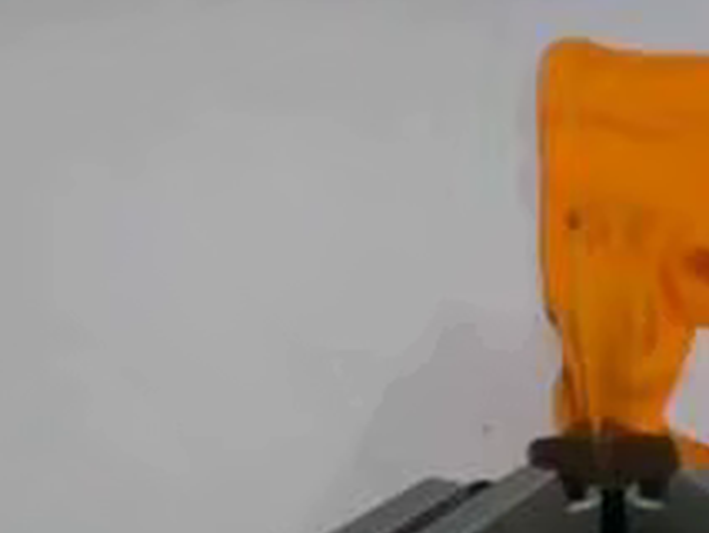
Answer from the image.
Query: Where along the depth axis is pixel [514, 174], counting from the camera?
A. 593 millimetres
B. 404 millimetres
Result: B.
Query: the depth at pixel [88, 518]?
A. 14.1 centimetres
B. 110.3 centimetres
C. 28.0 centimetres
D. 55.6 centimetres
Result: C.
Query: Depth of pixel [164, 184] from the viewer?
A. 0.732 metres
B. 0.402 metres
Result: B.
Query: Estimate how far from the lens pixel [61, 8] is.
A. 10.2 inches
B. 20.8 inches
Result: B.
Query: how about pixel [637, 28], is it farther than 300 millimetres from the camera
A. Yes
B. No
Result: A.
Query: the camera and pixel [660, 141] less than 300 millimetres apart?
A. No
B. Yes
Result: A.
